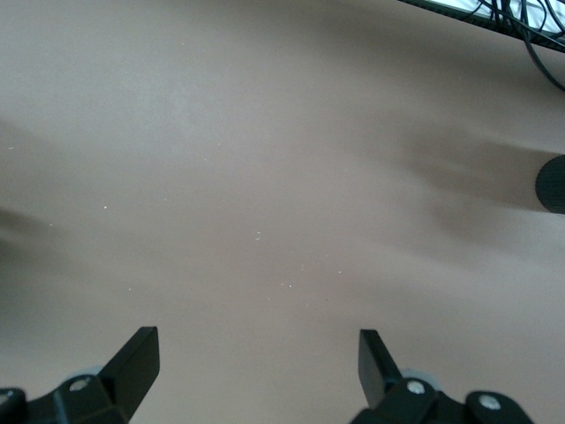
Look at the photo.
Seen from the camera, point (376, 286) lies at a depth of 57.3 cm.
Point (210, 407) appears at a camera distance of 60.4 cm.
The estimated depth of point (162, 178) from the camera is 57.1 cm.
